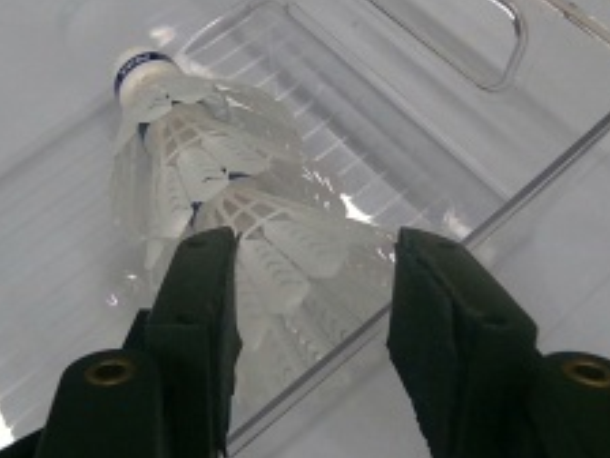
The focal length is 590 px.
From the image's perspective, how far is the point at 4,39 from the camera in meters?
0.260

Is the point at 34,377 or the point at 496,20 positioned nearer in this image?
the point at 34,377

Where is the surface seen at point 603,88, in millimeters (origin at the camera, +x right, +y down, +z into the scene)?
(114, -53, 236)

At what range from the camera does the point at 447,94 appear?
23.8cm

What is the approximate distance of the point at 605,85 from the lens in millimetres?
237

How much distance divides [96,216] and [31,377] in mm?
62

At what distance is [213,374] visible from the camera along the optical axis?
0.078 metres

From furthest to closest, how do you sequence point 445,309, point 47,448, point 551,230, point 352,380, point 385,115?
point 385,115 > point 551,230 > point 352,380 > point 445,309 > point 47,448

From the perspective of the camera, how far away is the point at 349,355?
0.605ft

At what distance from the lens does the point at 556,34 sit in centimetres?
24.9

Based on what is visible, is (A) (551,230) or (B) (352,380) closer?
(B) (352,380)

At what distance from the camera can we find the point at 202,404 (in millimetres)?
76

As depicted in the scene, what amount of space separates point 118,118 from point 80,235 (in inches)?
2.08

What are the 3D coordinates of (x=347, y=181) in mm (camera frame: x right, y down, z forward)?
(15, -17, 219)

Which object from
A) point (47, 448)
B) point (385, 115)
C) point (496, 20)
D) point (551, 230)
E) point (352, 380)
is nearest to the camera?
point (47, 448)

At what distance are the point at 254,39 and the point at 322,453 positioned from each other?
168 millimetres

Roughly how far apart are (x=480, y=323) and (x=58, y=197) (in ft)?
0.621

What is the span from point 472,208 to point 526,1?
0.104 metres

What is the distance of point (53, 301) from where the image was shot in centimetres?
20.3

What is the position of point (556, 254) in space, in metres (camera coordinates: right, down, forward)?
(0.085, 0.009, 0.206)

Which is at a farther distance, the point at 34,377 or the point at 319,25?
the point at 319,25

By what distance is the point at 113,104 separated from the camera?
9.48 inches

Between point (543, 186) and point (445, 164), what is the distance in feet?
0.112
